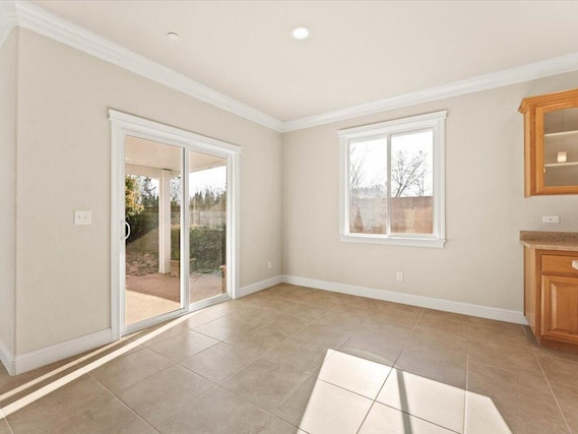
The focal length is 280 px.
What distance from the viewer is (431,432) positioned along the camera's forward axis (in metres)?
1.67

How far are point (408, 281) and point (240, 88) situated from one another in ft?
11.4

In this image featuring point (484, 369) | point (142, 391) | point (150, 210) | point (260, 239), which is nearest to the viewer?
point (142, 391)

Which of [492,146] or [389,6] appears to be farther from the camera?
[492,146]

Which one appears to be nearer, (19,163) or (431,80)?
(19,163)

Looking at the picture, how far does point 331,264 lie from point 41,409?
371 cm

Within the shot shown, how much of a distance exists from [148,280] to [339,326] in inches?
87.7

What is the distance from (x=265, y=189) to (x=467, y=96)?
3098mm

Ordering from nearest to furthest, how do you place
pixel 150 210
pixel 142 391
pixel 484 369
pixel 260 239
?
pixel 142 391, pixel 484 369, pixel 150 210, pixel 260 239

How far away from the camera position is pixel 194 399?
1918 mm

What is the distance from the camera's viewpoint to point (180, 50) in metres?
2.83

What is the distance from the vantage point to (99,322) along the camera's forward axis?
8.75 feet

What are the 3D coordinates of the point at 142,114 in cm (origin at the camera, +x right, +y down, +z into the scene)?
(-159, -111, 303)

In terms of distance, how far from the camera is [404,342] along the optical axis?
2830 millimetres

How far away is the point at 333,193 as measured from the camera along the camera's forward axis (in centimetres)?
464

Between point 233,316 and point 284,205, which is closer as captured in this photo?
point 233,316

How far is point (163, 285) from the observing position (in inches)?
131

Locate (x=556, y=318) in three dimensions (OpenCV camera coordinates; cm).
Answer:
(246, 94, 266)

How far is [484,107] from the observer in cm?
349

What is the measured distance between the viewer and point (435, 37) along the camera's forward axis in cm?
267

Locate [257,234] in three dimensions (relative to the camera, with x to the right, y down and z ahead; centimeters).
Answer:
(-53, 29, 468)

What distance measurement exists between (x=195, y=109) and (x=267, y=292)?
2902 mm

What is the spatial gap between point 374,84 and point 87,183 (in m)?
3.42
